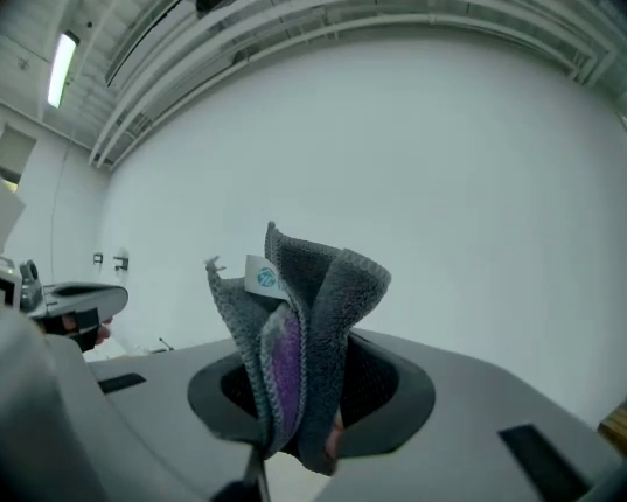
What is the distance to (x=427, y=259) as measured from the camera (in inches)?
17.79

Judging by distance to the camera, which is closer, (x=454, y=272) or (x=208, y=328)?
(x=454, y=272)

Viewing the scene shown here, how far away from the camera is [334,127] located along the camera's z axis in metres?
0.635

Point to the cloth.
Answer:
[304, 298]

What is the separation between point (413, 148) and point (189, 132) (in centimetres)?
151.9

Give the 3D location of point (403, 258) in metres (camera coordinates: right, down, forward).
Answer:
(0.260, 0.024, 0.476)

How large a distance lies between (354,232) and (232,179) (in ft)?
2.057

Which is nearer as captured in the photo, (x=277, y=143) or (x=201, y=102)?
(x=277, y=143)

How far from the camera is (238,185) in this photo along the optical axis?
0.736 metres

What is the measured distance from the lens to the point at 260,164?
2.358ft

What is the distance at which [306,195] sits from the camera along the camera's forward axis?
61.4 cm

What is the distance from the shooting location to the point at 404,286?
1.512ft

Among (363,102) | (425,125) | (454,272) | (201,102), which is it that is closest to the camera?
(454,272)

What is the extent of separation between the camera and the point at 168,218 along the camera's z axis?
2.896 feet

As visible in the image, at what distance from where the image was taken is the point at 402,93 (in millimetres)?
558

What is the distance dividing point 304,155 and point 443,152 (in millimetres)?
526

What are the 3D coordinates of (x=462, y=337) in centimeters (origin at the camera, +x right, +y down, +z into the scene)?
(41.6, 25.0, 37.6)

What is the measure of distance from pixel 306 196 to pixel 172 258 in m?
0.790
